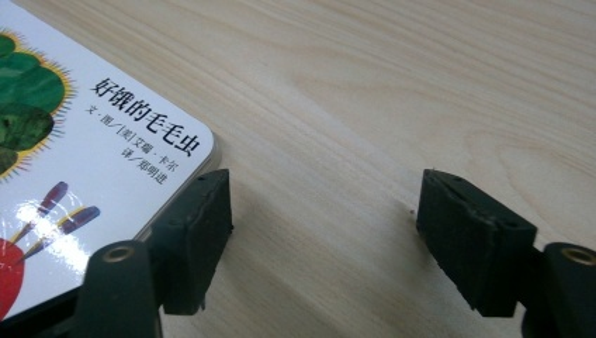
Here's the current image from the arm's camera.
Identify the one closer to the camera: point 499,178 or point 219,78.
point 499,178

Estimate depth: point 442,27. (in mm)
approx. 152 millimeters

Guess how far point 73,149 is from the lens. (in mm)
approx. 120 millimeters

